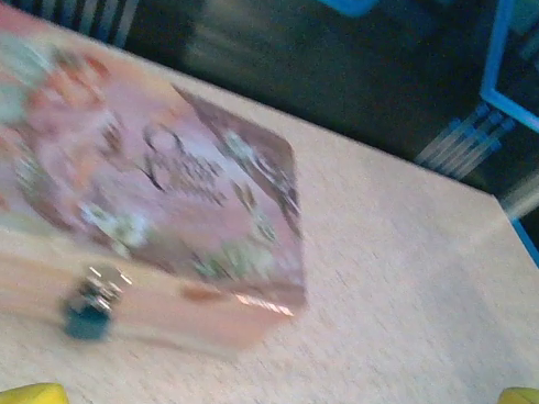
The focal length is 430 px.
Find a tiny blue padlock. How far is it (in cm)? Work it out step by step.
Pixel: (100, 290)
Endpoints: (75, 293), (111, 310)
Size in pixels = √((111 - 75)² + (310 - 293)²) = 40 px
True size ≈ 2.2 cm
Distance = focal length × true size / size in pixels = 430 × 2.2 / 40 = 23.7 cm
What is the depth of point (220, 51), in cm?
51.3
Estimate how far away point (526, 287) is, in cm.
68.8
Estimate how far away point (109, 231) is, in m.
0.230
